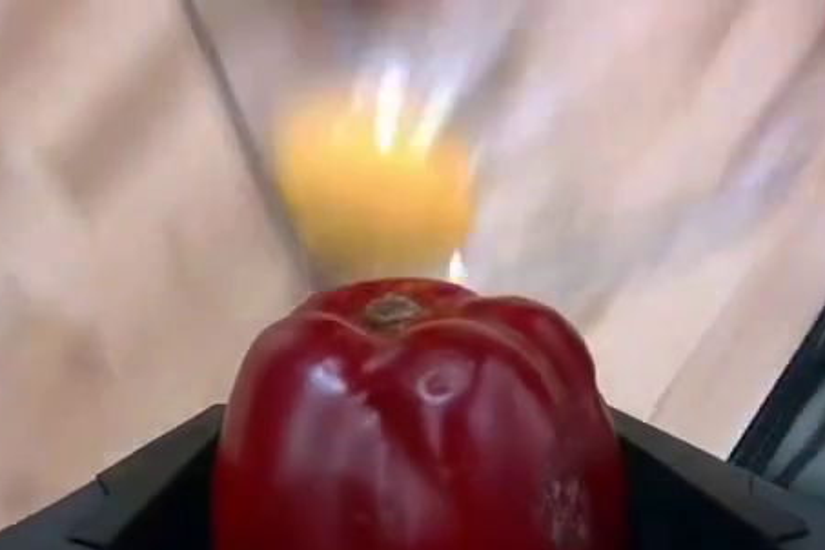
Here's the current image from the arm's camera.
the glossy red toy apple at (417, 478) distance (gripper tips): 4.2cm
